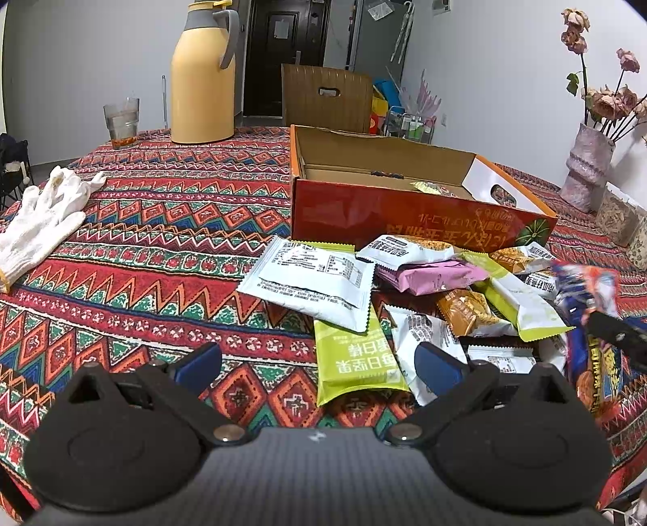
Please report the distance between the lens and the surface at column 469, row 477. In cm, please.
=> 4.1 centimeters
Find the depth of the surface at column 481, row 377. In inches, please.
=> 3.3 inches
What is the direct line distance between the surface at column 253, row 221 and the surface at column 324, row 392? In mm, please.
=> 210 millimeters
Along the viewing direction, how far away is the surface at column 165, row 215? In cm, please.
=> 30.9 centimeters
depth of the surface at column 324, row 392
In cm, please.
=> 15.7 centimeters
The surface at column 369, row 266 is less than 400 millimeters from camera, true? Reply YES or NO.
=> YES
